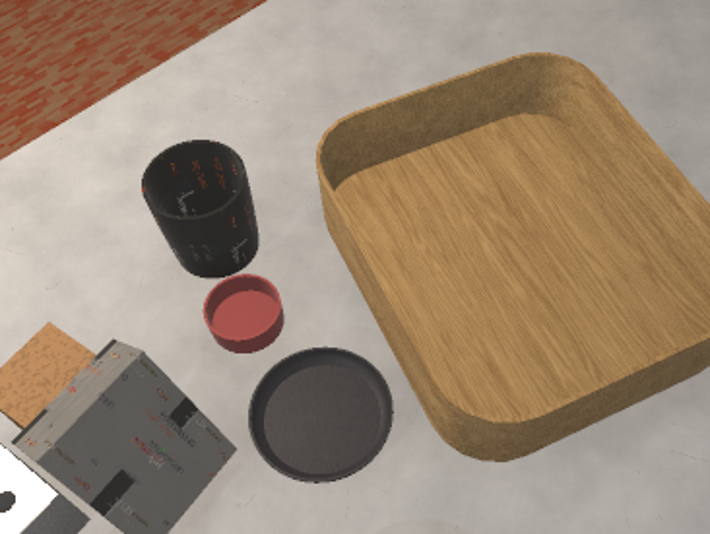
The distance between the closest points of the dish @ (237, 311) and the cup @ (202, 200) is 1.8 centimeters.
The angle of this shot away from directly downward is 34 degrees.
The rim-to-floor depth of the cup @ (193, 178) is 9.4 centimeters.
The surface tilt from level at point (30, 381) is 0 degrees.
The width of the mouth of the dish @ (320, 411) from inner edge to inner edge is 11.7 centimeters.
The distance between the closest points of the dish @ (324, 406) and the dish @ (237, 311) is 2.8 centimeters.
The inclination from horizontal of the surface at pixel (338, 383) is 0 degrees.
